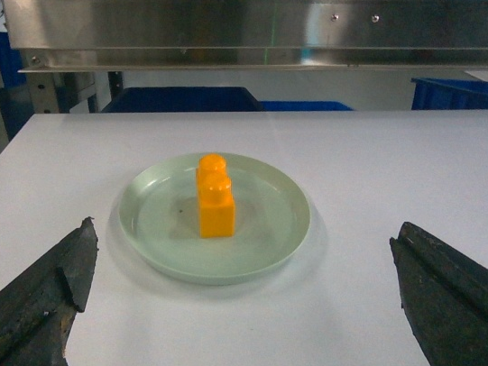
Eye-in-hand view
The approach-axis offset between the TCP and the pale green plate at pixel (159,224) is 18.5 cm.
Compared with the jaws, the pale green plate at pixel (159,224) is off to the left.
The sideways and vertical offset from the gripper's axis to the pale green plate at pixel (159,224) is 5.6 cm left and 15.0 cm down.
